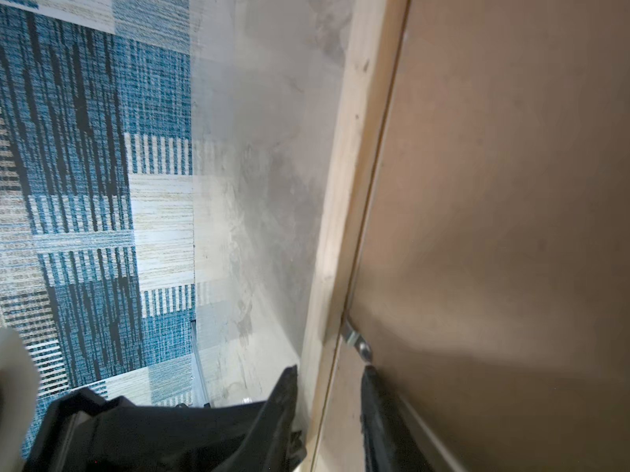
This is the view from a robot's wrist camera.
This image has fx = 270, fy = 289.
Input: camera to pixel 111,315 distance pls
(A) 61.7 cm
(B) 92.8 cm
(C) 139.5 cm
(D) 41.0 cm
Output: A
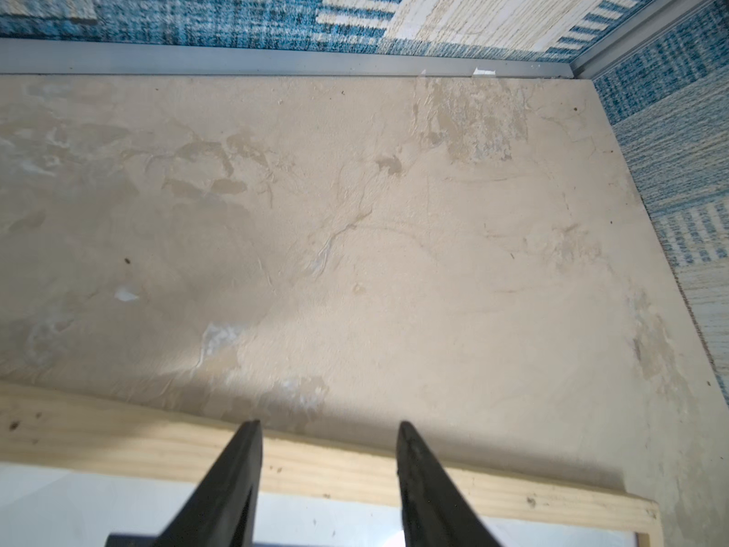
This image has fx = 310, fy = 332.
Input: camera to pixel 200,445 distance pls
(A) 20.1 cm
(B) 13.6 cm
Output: B
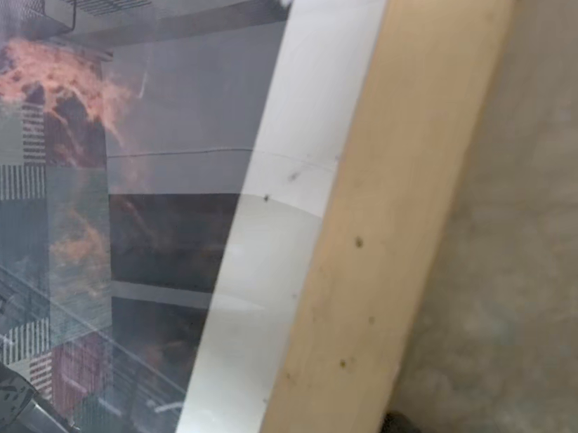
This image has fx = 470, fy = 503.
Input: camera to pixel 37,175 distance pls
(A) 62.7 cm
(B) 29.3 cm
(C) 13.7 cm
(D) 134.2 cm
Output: C
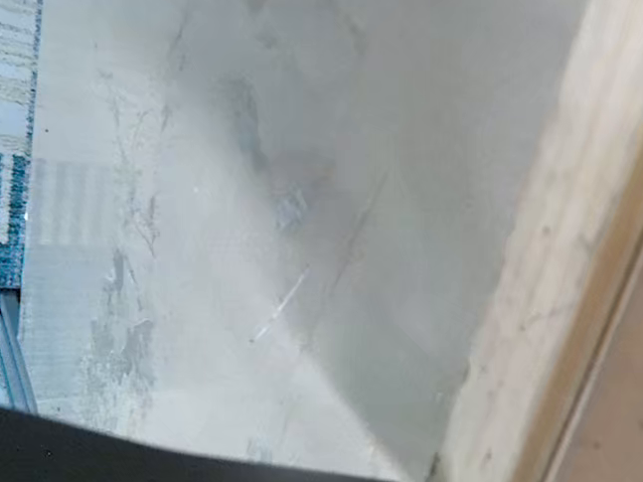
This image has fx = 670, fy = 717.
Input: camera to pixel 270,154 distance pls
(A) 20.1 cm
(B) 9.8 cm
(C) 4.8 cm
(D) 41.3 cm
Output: A
